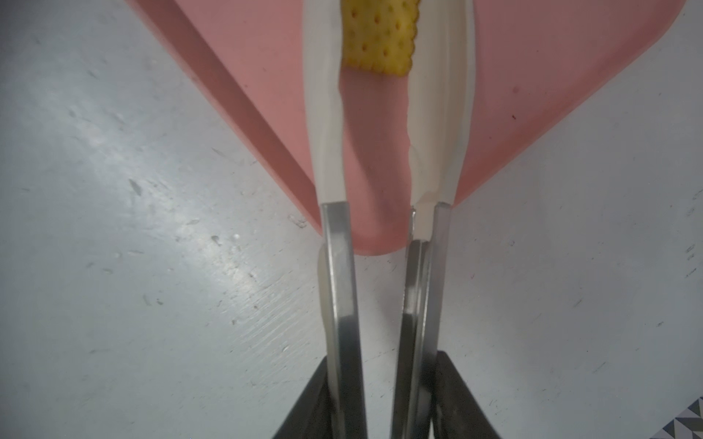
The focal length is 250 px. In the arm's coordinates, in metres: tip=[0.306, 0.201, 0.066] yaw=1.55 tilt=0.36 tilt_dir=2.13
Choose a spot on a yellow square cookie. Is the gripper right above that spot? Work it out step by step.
Yellow square cookie: at (380, 41)
Going straight down, the gripper lands at: (377, 369)
Error right in the image ≈ 0.013 m
Error up in the image ≈ 0.116 m
Image right, in the arm's axes = (cos(yaw), sin(yaw)) = (cos(1.55), sin(1.55)) = (0.021, 1.000)
Image up, in the arm's axes = (-sin(yaw), cos(yaw)) = (-1.000, 0.021)
Move = error right · image right + error up · image up = 0.013 · (0.021, 1.000) + 0.116 · (-1.000, 0.021) = (-0.116, 0.015) m
Goal = tip + move = (0.306, 0.201) + (-0.116, 0.015) = (0.190, 0.216) m
Distance to move = √((-0.116)² + 0.015²) = 0.117 m
Lined up (within 0.02 m)? 0.117 ≥ 0.02, so no
